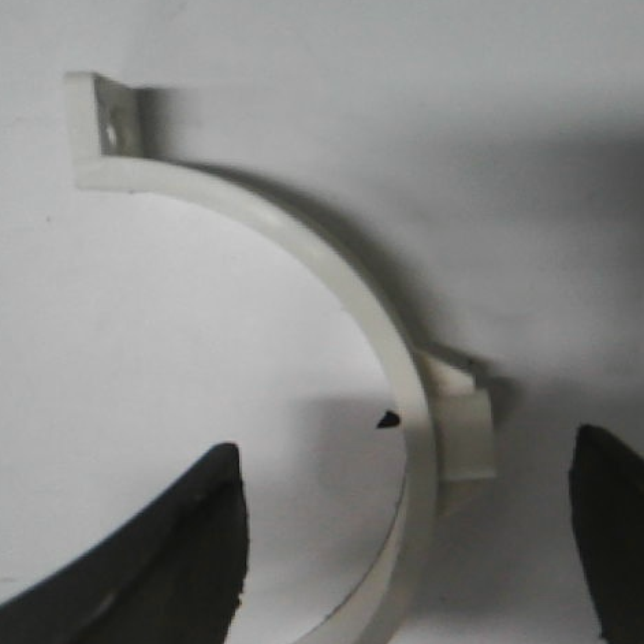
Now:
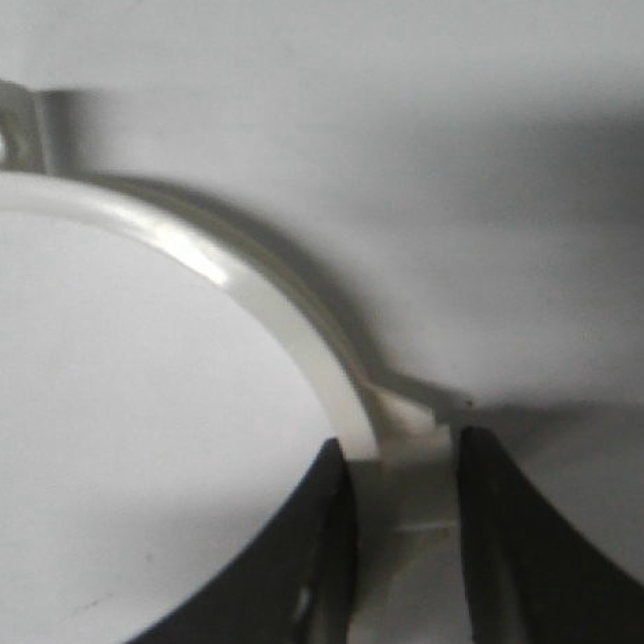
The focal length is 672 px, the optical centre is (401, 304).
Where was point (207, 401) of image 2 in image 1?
[256, 362]
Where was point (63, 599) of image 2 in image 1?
hidden
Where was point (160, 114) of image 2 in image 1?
[231, 110]
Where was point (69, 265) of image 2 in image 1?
[144, 238]
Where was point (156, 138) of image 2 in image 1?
[226, 131]
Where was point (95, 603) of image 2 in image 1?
hidden
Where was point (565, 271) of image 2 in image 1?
[575, 262]
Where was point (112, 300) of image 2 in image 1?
[180, 270]
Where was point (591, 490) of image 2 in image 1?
hidden
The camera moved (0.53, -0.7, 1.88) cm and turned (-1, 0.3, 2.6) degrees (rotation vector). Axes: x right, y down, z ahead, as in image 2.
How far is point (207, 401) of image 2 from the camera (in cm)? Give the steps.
Match in image 1: (256, 362)
Lens distortion: small
Corrected for the turn = (256, 362) rotated by (1, -0.3, -2.6) degrees = (255, 357)
Shift in x = 255 - 207 = 48 px
Pixels from centre = 255 - 401 = -146 px
Depth = (focal length × move right - pixels from centre × move ahead) / shift = (672 × 0.53 - (-146) × 1.88) / 48 = (356.16 - (-274.48)) / 48 = 630.64 / 48 = 13.1 cm
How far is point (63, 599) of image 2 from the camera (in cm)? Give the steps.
Match in image 1: hidden, so can't triangulate
Estimated depth ≈ 13.8 cm
